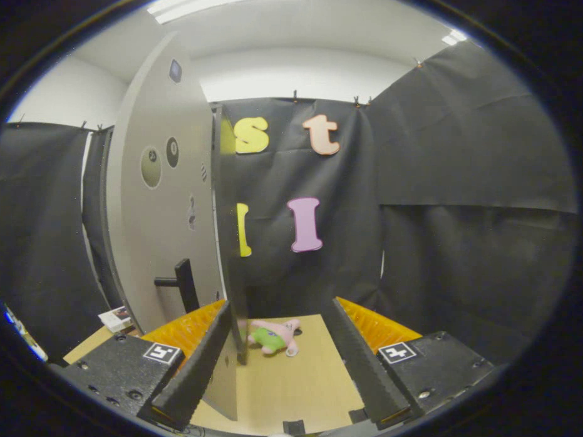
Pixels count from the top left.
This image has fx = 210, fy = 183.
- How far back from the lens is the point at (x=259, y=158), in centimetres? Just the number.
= 108.7
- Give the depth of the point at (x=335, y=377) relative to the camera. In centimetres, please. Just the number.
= 48.0
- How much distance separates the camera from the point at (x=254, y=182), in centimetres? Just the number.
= 108.6
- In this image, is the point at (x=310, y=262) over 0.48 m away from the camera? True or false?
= true
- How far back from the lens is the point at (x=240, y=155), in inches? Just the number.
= 42.4
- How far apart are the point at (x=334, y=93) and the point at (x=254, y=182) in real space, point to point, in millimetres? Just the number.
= 908
